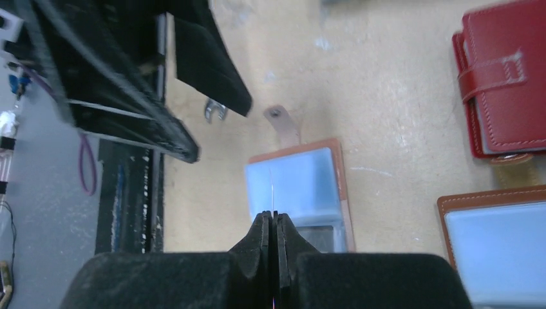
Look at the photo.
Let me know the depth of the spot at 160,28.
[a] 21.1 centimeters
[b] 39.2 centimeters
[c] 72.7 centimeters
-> [a]
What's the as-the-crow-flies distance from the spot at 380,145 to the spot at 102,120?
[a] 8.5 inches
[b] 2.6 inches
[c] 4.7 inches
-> [a]
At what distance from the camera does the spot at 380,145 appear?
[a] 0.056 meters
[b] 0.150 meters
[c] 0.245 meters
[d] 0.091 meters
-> [c]
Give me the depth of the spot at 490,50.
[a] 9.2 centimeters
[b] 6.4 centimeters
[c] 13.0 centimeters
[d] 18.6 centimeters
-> [d]
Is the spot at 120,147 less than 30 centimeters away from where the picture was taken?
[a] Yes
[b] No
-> [b]
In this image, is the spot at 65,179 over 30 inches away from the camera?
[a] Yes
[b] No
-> [b]
